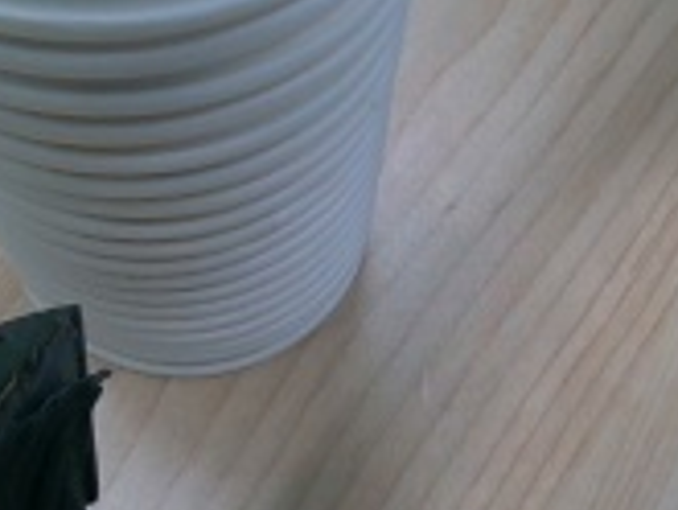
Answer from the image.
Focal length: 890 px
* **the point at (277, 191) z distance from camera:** 4.8 inches.
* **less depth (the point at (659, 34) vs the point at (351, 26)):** The point at (351, 26).
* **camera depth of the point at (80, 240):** 4.9 inches.
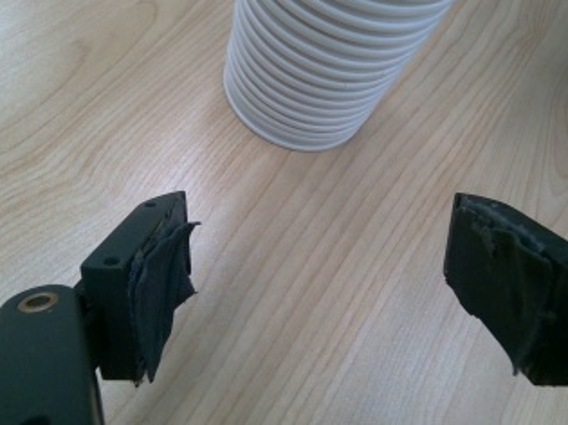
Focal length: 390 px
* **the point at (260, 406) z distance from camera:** 5.2 inches.
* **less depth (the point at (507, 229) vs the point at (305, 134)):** The point at (507, 229).
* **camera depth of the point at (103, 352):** 2.8 inches.
